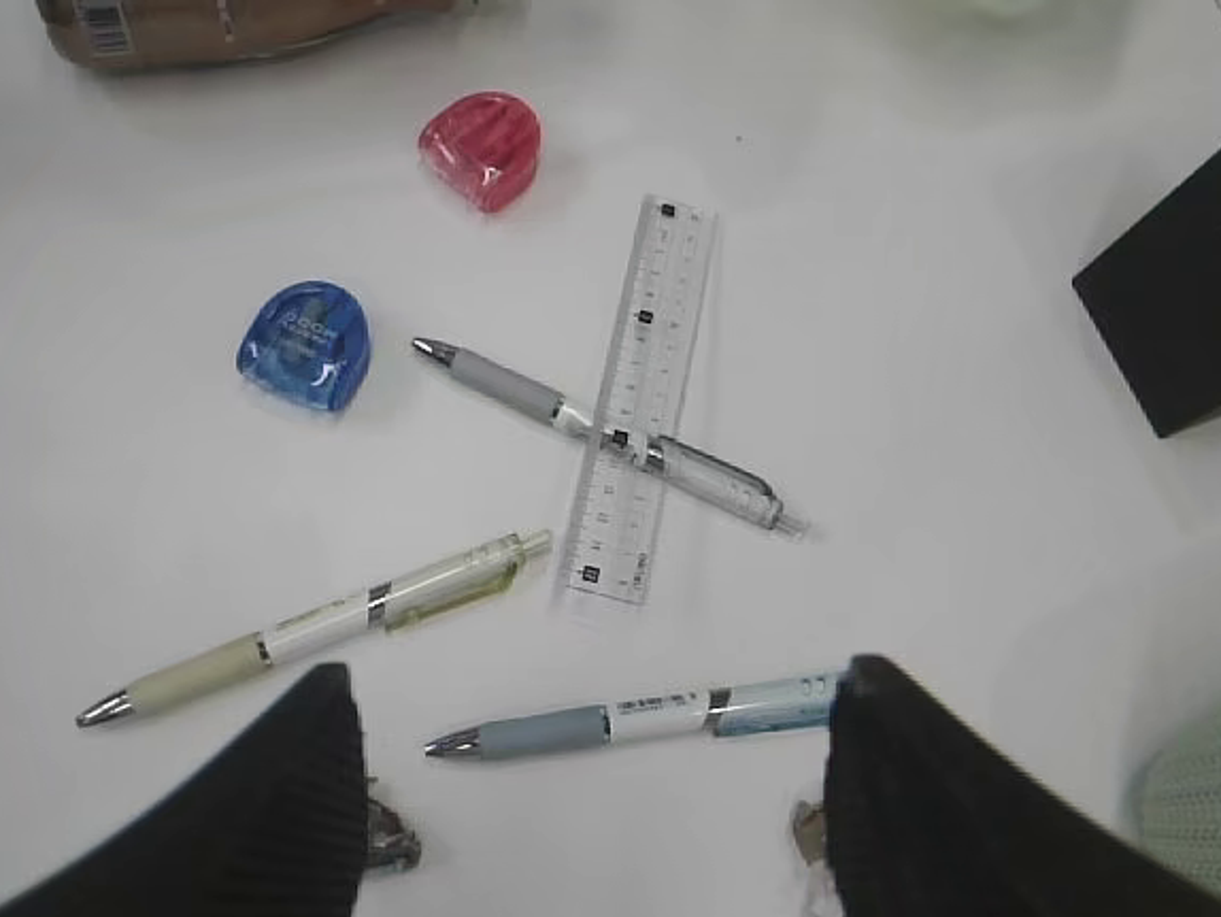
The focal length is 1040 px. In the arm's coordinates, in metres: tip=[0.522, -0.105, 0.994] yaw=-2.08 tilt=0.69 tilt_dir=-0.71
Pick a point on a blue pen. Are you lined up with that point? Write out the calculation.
Blue pen: pixel (641, 718)
Going straight down, the gripper lands at: (474, 723)
Gap right in the picture ~ 0.051 m
Gap up in the picture ~ 0.001 m
Picture right, in the arm's axes = (cos(yaw), sin(yaw)) = (cos(-2.08), sin(-2.08)) = (-0.487, -0.873)
Picture up, in the arm's axes = (-sin(yaw), cos(yaw)) = (0.873, -0.487)
Move = gap right * picture right + gap up * picture up = 0.051 * (-0.487, -0.873) + 0.001 * (0.873, -0.487) = (-0.024, -0.045) m
New position = tip + move = (0.522, -0.105) + (-0.024, -0.045) = (0.498, -0.150) m
Distance to move = sqrt((-0.024)**2 + (-0.045)**2) = 0.051 m
Lined up (within 0.02 m)? 0.051 >= 0.02, so no
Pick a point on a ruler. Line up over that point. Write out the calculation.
Ruler: pixel (637, 394)
Going straight down, the gripper lands at: (474, 723)
Gap right in the picture ~ 0.054 m
Gap up in the picture ~ 0.110 m
Picture right, in the arm's axes = (cos(yaw), sin(yaw)) = (cos(-2.08), sin(-2.08)) = (-0.487, -0.873)
Picture up, in the arm's axes = (-sin(yaw), cos(yaw)) = (0.873, -0.487)
Move = gap right * picture right + gap up * picture up = 0.054 * (-0.487, -0.873) + 0.110 * (0.873, -0.487) = (0.070, -0.101) m
New position = tip + move = (0.522, -0.105) + (0.070, -0.101) = (0.592, -0.206) m
Distance to move = sqrt(0.070**2 + (-0.101)**2) = 0.123 m
Lined up before the move (within 0.02 m)? 0.123 >= 0.02, so no
